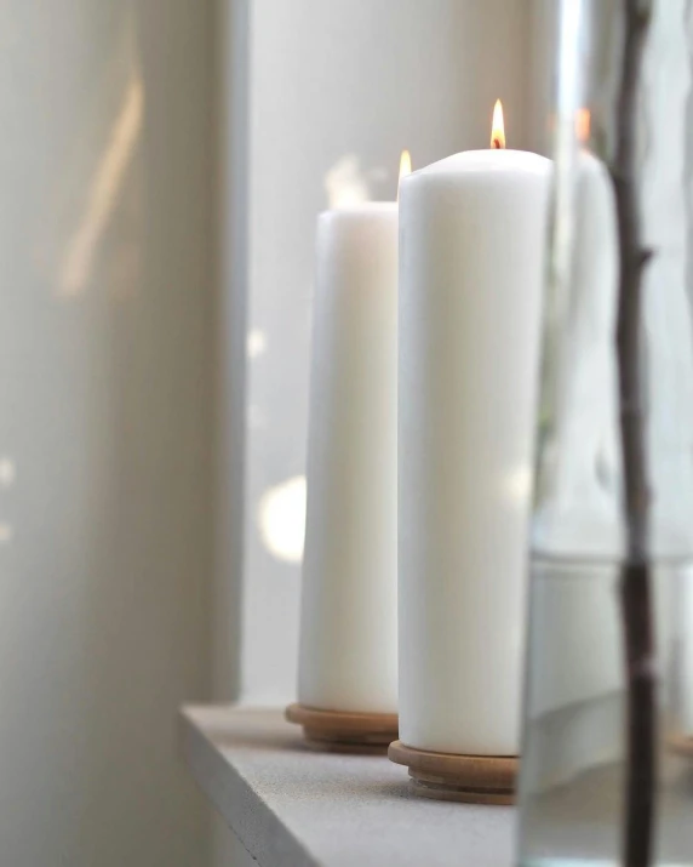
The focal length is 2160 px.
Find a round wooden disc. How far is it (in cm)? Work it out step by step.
Position in the image: (458, 775)
Edge pixels: (390, 760), (514, 786)
Span in the image = √((514 - 390)² + (786 - 760)²) = 127 px
Physical span ≈ 5.4 cm
Depth = focal length · physical span / span in the image = 2160 · 5.4 / 127 = 91.8 cm
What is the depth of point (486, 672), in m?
0.913
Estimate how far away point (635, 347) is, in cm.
71.9
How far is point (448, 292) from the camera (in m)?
0.928
